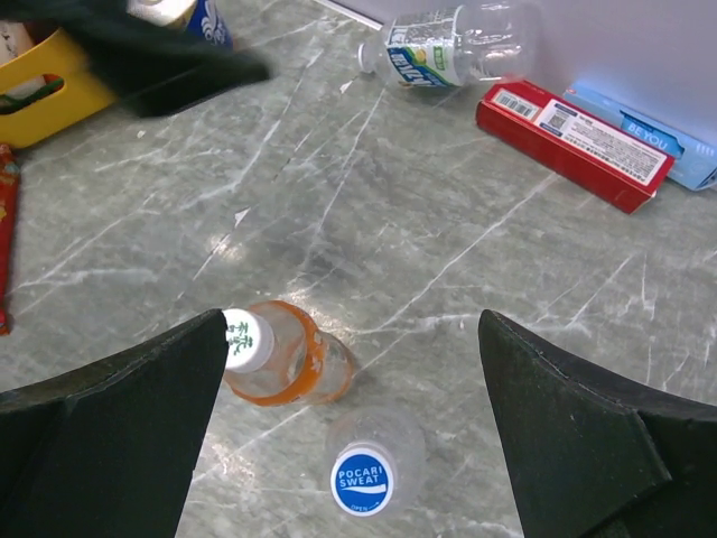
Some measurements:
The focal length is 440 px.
How far do the arm's fingertips sit from the white cap seen at x=250, y=335? Use cm.
8.2
What is the Euclidean distance from the gripper fingertips to the light blue box seen at x=692, y=170? Use cm.
43.8
The orange bottle seen at x=282, y=361 vs the red box seen at x=611, y=163, closer to tool tip?
orange bottle
